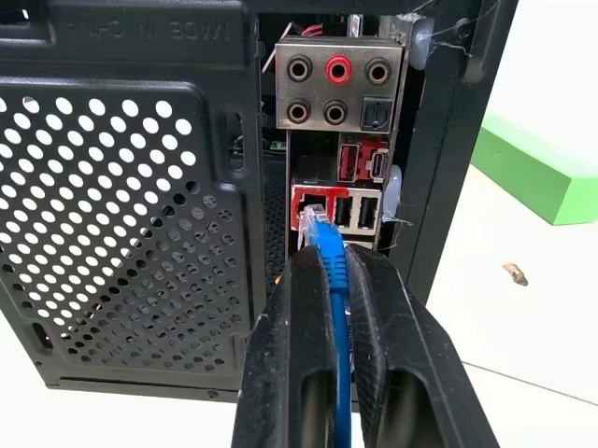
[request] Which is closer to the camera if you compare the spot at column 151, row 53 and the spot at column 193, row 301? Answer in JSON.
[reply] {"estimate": "spot at column 151, row 53"}
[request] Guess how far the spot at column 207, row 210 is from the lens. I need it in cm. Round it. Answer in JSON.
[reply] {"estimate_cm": 12}
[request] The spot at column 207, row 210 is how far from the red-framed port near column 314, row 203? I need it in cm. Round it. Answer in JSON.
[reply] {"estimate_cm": 4}
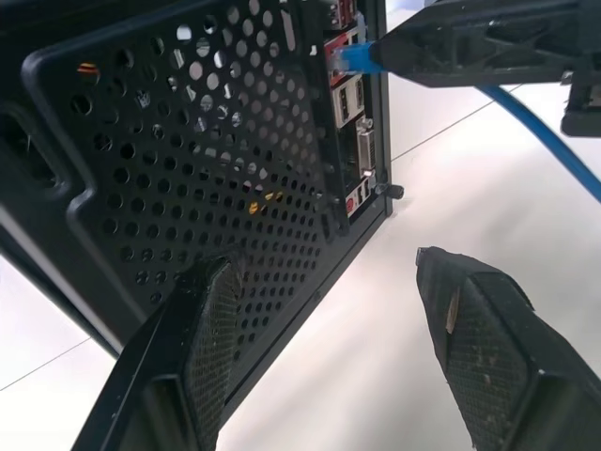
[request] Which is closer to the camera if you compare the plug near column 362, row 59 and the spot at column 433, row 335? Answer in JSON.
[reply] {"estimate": "spot at column 433, row 335"}
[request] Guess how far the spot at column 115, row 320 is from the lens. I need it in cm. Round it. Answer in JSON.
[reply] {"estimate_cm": 11}
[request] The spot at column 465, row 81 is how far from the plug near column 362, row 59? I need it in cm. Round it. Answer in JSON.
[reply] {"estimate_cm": 5}
